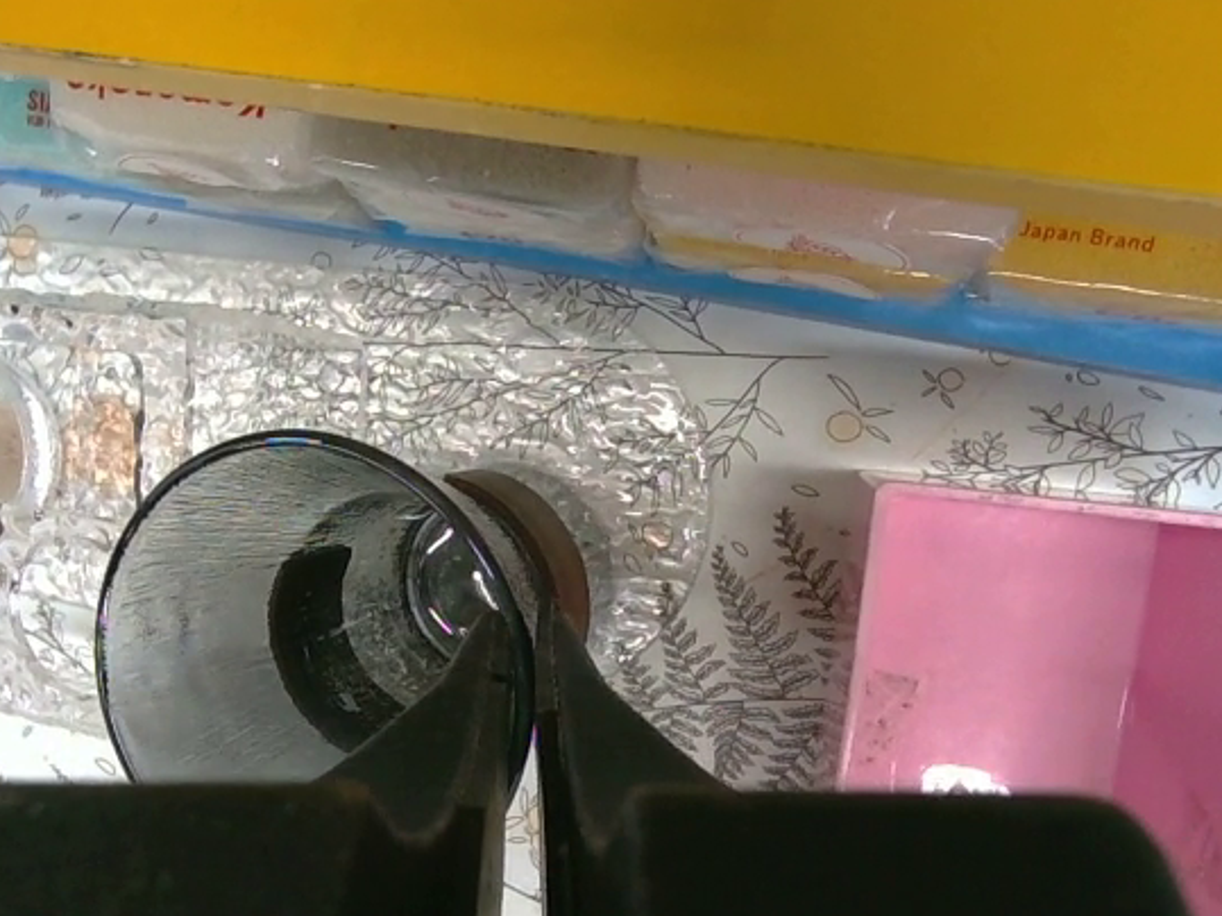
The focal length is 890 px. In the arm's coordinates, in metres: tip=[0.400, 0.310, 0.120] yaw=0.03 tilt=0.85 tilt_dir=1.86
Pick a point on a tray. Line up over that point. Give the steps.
Tray: at (264, 352)
Where the gripper would land: (634, 568)
Gap right in the image ≈ -0.113 m
Gap up in the image ≈ 0.063 m
Image right, in the arm's axes = (cos(yaw), sin(yaw)) = (cos(0.03), sin(0.03)) = (1.000, 0.030)
Image up, in the arm's axes = (-sin(yaw), cos(yaw)) = (-0.030, 1.000)
Move = gap right * image right + gap up * image up = -0.113 * (1.000, 0.030) + 0.063 * (-0.030, 1.000) = (-0.115, 0.060) m
Goal = tip + move = (0.400, 0.310) + (-0.115, 0.060) = (0.285, 0.370) m
Distance to move = sqrt((-0.115)^2 + 0.060^2) = 0.130 m
Already lined up (within 0.02 m)? 0.130 >= 0.02, so no
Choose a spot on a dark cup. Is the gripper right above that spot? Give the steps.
Dark cup: at (241, 624)
Where the gripper would land: (634, 568)
Gap right in the image ≈ -0.069 m
Gap up in the image ≈ -0.005 m
Image right, in the arm's axes = (cos(yaw), sin(yaw)) = (cos(0.03), sin(0.03)) = (1.000, 0.030)
Image up, in the arm's axes = (-sin(yaw), cos(yaw)) = (-0.030, 1.000)
Move = gap right * image right + gap up * image up = -0.069 * (1.000, 0.030) + (-0.005) * (-0.030, 1.000) = (-0.069, -0.007) m
Goal = tip + move = (0.400, 0.310) + (-0.069, -0.007) = (0.331, 0.303) m
Distance to move = sqrt((-0.069)^2 + (-0.007)^2) = 0.069 m
Lined up (within 0.02 m)? 0.069 >= 0.02, so no
